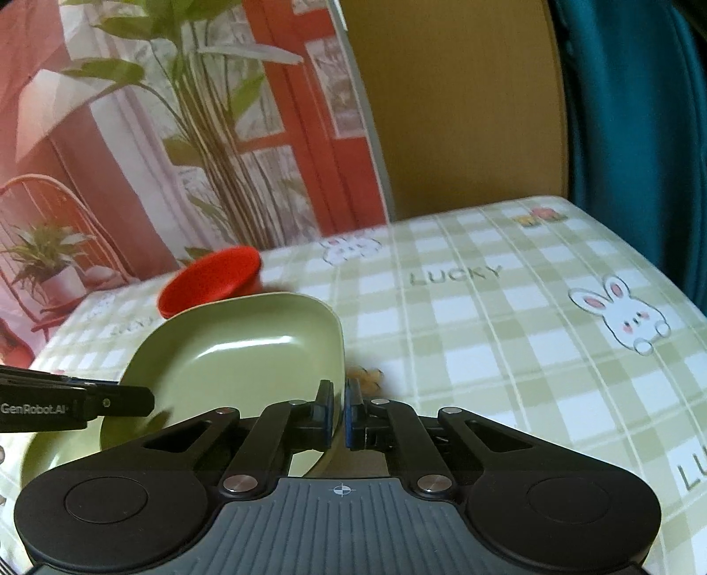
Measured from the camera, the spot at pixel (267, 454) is 66 mm away.
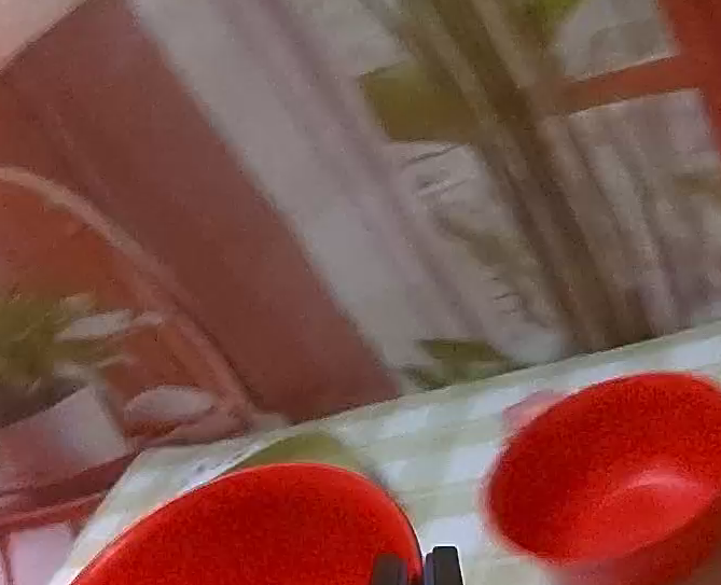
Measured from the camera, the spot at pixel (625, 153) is 470 mm away.
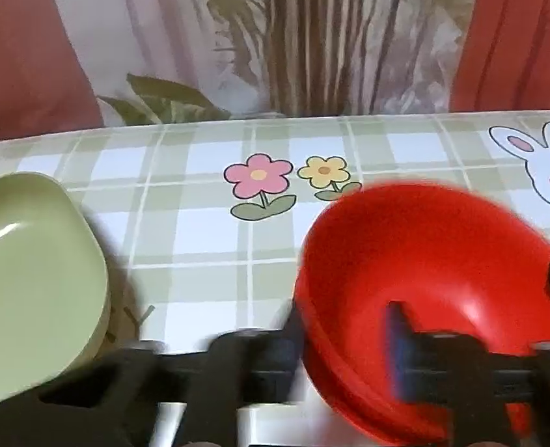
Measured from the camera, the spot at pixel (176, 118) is 368 mm away.
